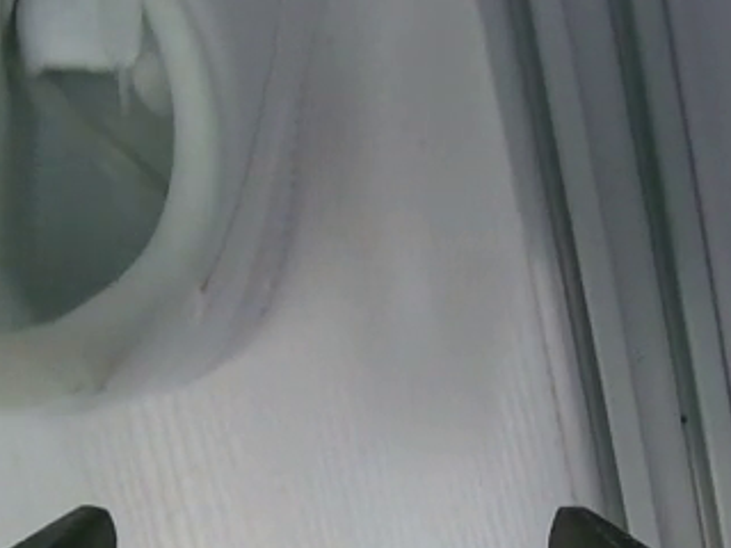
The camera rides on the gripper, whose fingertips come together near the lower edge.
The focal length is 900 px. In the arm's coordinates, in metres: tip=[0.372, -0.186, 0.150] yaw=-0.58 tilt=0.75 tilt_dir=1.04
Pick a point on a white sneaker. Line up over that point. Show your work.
White sneaker: at (117, 1)
Where the gripper would land: (355, 415)
Gap right in the image ≈ -0.042 m
Gap up in the image ≈ 0.091 m
Image right, in the arm's axes = (cos(yaw), sin(yaw)) = (cos(-0.58), sin(-0.58)) = (0.836, -0.548)
Image up, in the arm's axes = (-sin(yaw), cos(yaw)) = (0.548, 0.836)
Move = gap right × image right + gap up × image up = -0.042 × (0.836, -0.548) + 0.091 × (0.548, 0.836) = (0.015, 0.099) m
Target = tip + move = (0.372, -0.186) + (0.015, 0.099) = (0.387, -0.087) m
Distance to move = √(0.015² + 0.099²) = 0.100 m
Lined up already (within 0.02 m)? 0.100 ≥ 0.02, so no
